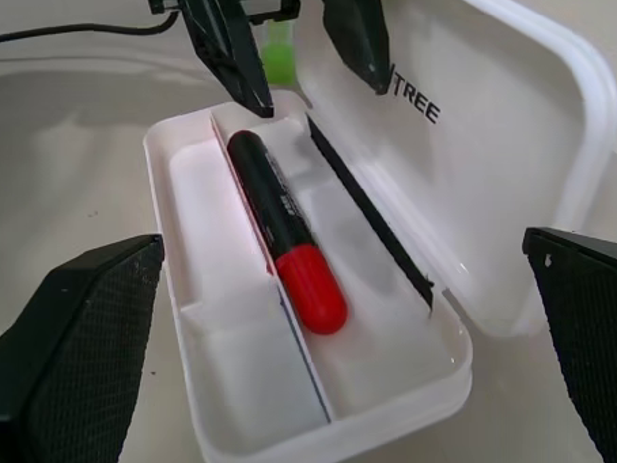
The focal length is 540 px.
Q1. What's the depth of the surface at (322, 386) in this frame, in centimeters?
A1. About 18.3 centimeters

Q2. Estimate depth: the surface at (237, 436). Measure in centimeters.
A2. About 17.6 centimeters

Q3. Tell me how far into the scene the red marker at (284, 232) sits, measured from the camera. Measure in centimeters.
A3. About 22.2 centimeters

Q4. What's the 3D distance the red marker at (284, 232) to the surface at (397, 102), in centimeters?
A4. About 7.0 centimeters

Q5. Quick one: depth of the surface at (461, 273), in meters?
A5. About 0.187 meters

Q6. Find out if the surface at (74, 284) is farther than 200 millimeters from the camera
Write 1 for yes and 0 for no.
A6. 0

